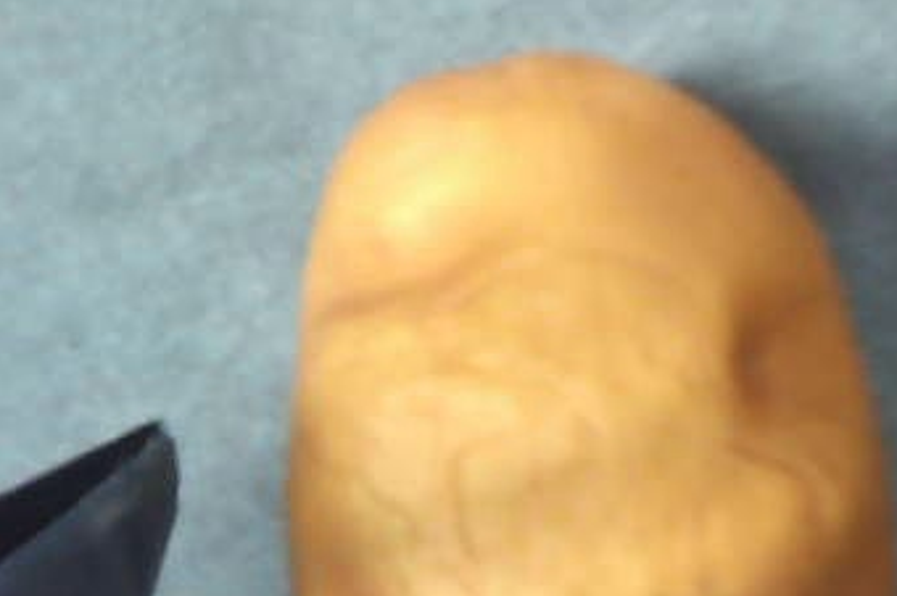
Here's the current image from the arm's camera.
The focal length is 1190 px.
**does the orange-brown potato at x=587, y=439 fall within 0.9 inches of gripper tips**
No.

